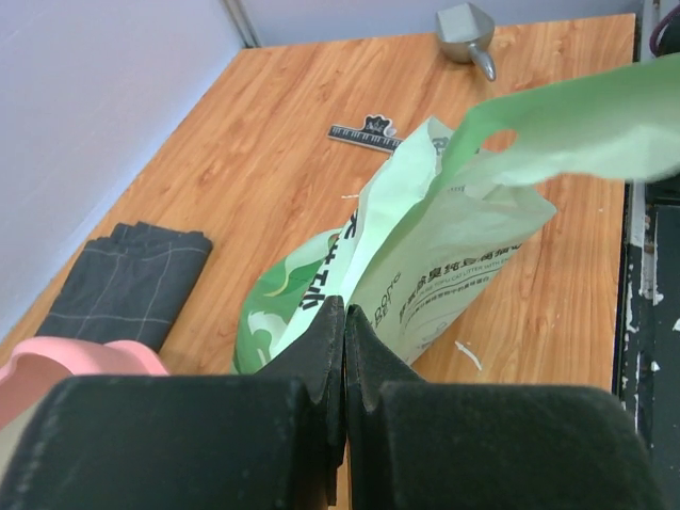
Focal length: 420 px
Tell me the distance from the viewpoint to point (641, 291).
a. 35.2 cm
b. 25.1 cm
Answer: a
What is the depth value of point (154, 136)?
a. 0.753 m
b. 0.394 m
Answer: a
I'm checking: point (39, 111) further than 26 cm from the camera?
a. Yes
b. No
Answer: a
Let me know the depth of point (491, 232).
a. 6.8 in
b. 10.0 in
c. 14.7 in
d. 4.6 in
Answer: b
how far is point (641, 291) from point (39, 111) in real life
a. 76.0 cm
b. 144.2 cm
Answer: a
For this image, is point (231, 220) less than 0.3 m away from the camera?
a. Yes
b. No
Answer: b
